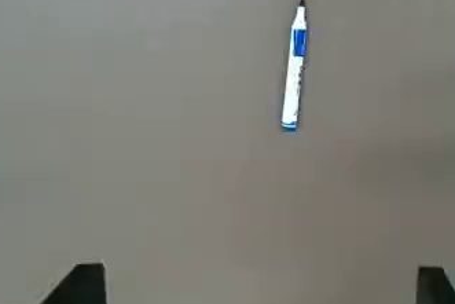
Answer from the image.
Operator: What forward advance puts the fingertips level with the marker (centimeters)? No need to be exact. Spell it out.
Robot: forty-one centimetres
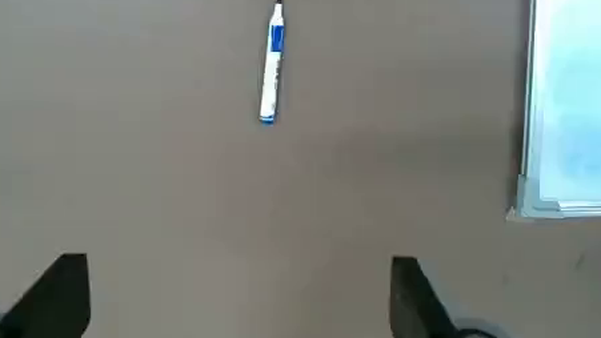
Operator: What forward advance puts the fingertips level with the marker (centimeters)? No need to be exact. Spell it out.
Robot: forty-one centimetres
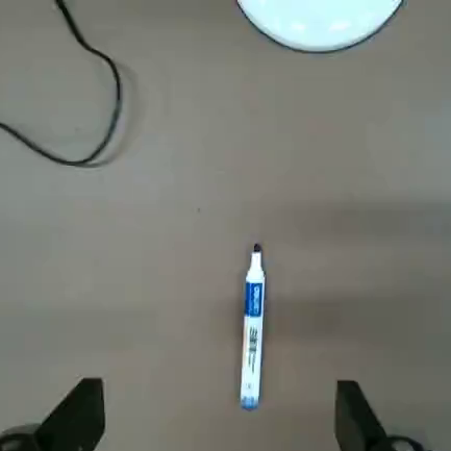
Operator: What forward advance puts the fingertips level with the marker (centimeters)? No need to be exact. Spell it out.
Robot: seventeen centimetres
